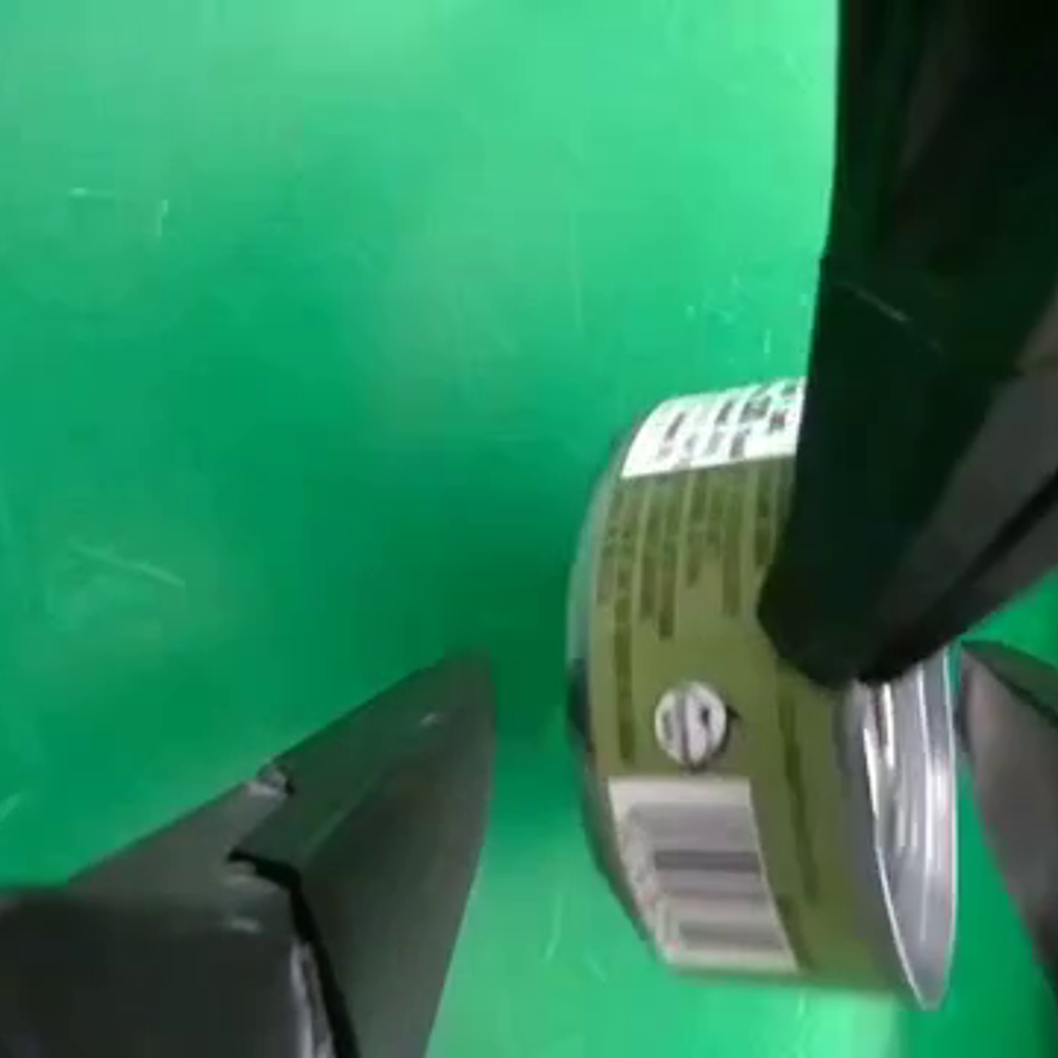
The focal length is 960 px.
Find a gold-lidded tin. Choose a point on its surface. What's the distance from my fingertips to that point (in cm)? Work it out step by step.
Where the fingertips would meet: at (720, 691), depth ~ 10.9 cm
Gold-lidded tin: at (771, 809), depth ~ 11.0 cm
Ahead = object depth - fingertip depth = 11.0 - 10.9 = 0.1 cm
Right of the fingertips ~ 0.6 cm
Down from the fingertips ~ 1.4 cm
Distance = sqrt(ahead**2 + right**2 + down**2) = sqrt(0.1**2 + 0.6**2 + 1.4**2) = 1.5 cm
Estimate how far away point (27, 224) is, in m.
0.13
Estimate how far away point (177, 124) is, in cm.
14.6
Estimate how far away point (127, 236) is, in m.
0.14
